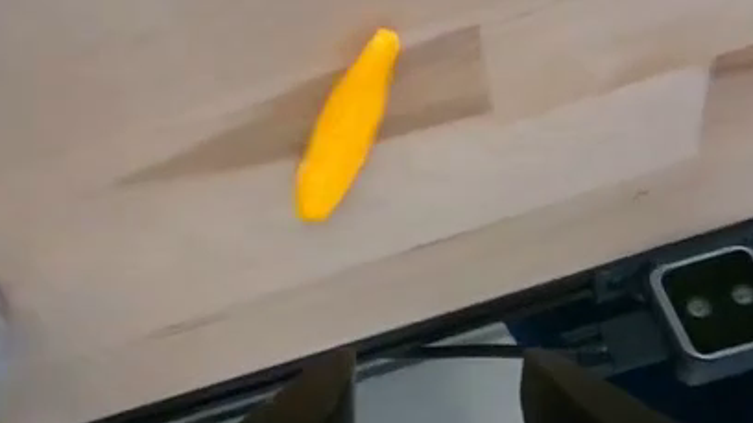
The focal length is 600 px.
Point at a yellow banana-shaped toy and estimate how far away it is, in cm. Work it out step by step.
Position in the image: (351, 111)
Endpoints: (304, 218), (390, 32)
Size in pixels = √((390 − 304)² + (218 − 32)²) = 205 px
Actual size ≈ 6.2 cm
Distance from the camera = focal length × actual size ÷ size in pixels = 600 × 6.2 ÷ 205 = 18.1 cm
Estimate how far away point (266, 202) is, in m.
0.202
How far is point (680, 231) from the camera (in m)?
0.260
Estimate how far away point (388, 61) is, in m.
0.160
